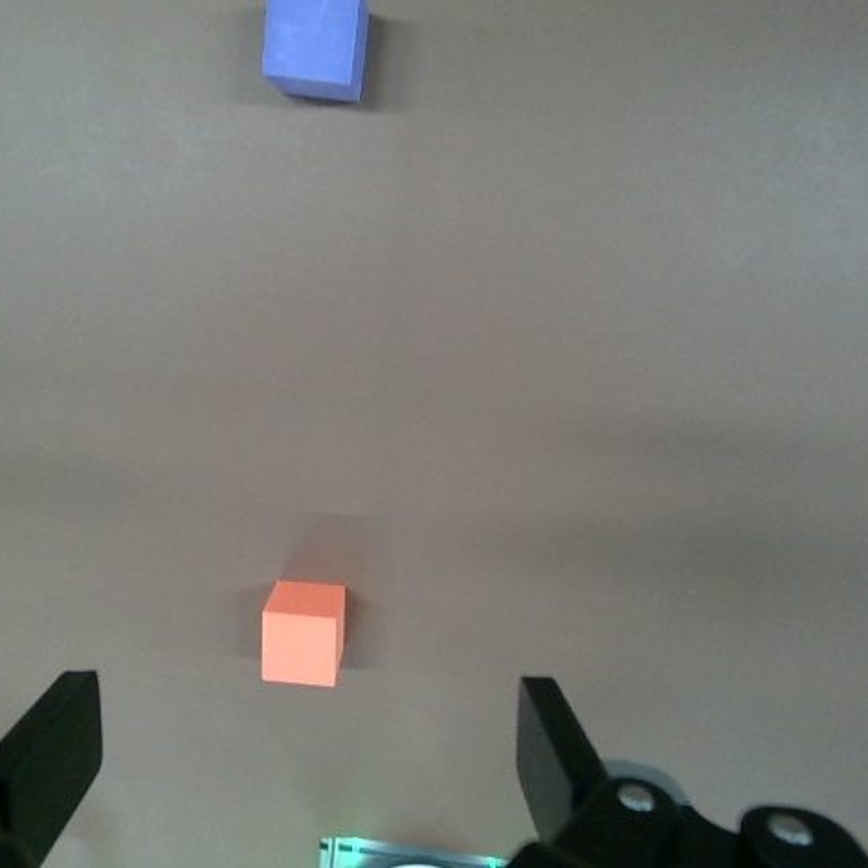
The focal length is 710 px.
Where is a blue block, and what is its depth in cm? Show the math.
Location: (314, 24)
Opposite edges: (264, 37), (365, 45)
Span in the image = √((365 − 264)² + (45 − 37)²) = 101 px
Physical span ≈ 6.6 cm
Depth = focal length × physical span ÷ span in the image = 710 × 6.6 ÷ 101 = 46.4 cm
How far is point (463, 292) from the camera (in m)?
0.547
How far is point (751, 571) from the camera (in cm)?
58.2
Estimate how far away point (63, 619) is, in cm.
65.4
